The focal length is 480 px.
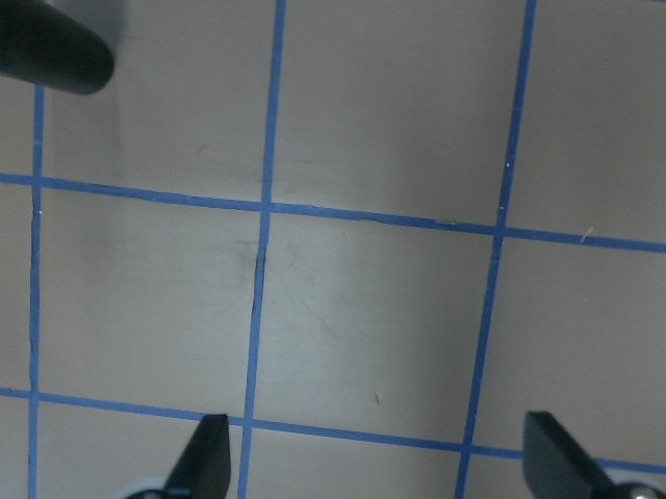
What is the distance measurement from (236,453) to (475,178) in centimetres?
39.4

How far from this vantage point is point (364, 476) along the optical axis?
532mm

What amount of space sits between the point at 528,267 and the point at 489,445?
199 millimetres

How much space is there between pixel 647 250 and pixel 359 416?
345mm

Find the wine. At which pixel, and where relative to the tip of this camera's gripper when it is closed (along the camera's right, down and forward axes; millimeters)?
(47,47), offset (-245, -221, 225)

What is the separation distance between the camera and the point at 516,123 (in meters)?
0.477

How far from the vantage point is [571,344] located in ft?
1.655

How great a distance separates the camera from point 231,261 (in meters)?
0.506

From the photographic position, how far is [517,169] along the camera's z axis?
1.583 ft

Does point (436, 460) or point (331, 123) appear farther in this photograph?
point (436, 460)

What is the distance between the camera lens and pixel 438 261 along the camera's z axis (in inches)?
19.60

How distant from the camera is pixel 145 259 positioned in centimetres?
50.9

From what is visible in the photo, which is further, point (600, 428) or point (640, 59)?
point (600, 428)

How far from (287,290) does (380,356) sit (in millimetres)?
121

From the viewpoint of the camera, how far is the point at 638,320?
498 millimetres

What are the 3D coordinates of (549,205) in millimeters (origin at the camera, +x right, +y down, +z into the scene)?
(215, -44, 486)

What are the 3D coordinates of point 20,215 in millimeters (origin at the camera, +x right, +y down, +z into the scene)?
(-336, -35, 508)
